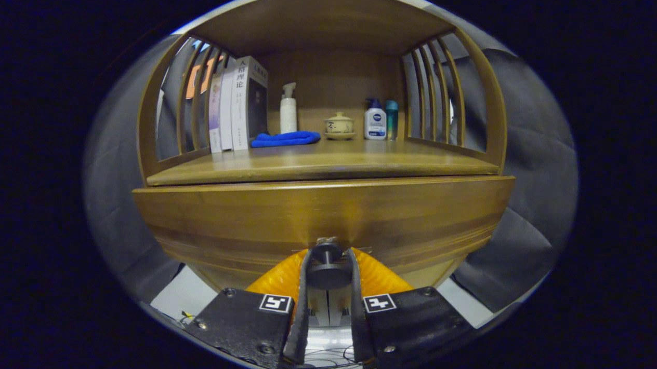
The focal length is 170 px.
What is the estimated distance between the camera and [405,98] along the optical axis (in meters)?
0.410

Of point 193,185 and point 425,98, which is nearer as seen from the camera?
point 193,185

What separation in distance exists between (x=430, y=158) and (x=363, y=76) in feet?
1.316

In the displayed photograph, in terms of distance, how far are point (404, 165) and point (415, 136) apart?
35.4 cm

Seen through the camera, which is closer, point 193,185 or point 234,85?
point 193,185

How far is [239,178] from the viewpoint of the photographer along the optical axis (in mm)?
133

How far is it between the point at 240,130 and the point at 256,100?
110mm

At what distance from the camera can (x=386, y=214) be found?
0.134 meters

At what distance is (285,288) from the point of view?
0.078 metres

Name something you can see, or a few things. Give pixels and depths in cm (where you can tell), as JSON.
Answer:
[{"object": "countertop", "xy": [318, 166], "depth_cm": 14.2}, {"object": "drawer knob", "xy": [328, 264]}]

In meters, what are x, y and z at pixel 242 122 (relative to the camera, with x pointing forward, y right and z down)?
(0.291, -0.178, -0.148)

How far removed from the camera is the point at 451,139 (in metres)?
0.266

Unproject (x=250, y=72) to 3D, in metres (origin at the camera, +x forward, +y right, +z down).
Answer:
(0.257, -0.176, -0.287)

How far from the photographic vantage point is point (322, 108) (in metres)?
0.431

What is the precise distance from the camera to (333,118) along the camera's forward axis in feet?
1.248

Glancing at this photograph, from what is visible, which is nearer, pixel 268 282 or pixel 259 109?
pixel 268 282

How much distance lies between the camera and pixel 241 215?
12.7 centimetres

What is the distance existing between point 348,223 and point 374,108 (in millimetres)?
397
